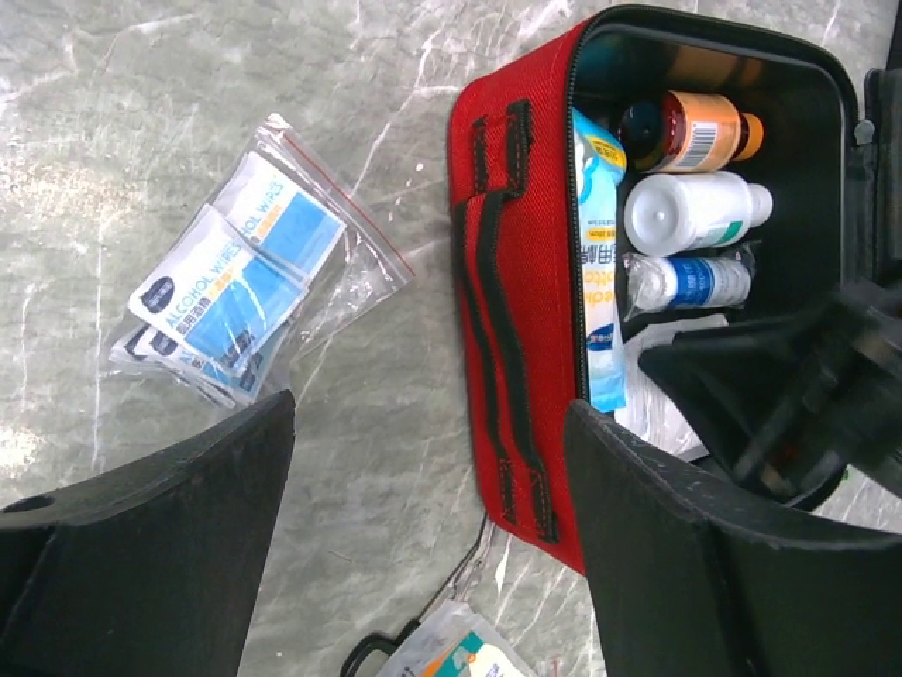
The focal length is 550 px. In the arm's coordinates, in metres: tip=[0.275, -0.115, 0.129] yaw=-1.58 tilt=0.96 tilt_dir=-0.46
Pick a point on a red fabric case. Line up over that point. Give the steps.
Red fabric case: pixel (515, 281)
Going straight down, the gripper lands at: (298, 368)
Offset right in the picture ≈ 0.071 m
Offset up in the picture ≈ 0.039 m
Picture right, in the arm's axes = (cos(yaw), sin(yaw)) = (cos(-1.58), sin(-1.58)) = (-0.009, -1.000)
Picture up, in the arm's axes = (-sin(yaw), cos(yaw)) = (1.000, -0.009)
Move = offset right × picture right + offset up × picture up = 0.071 × (-0.009, -1.000) + 0.039 × (1.000, -0.009) = (0.038, -0.071) m
Goal = tip + move = (0.275, -0.115) + (0.038, -0.071) = (0.313, -0.186) m
Length of the move = √(0.038² + (-0.071)²) = 0.081 m
Lined up already (within 0.02 m)? 0.081 ≥ 0.02, so no
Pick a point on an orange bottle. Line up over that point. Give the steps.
Orange bottle: pixel (698, 130)
Going straight down, the gripper lands at: (298, 368)
Offset right in the picture ≈ 0.197 m
Offset up in the picture ≈ 0.125 m
Picture right, in the arm's axes = (cos(yaw), sin(yaw)) = (cos(-1.58), sin(-1.58)) = (-0.009, -1.000)
Picture up, in the arm's axes = (-sin(yaw), cos(yaw)) = (1.000, -0.009)
Move = offset right × picture right + offset up × picture up = 0.197 × (-0.009, -1.000) + 0.125 × (1.000, -0.009) = (0.123, -0.198) m
Goal = tip + move = (0.275, -0.115) + (0.123, -0.198) = (0.398, -0.313) m
Length of the move = √(0.123² + (-0.198)²) = 0.233 m
Lined up already (within 0.02 m)? 0.233 ≥ 0.02, so no
